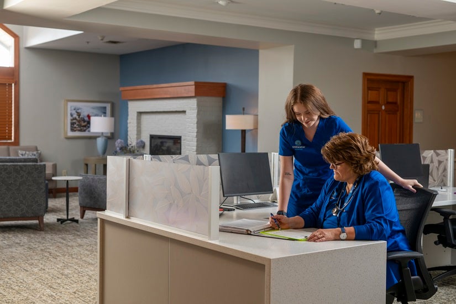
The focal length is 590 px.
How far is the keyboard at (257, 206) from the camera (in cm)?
422.1
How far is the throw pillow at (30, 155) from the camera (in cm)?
1017.2
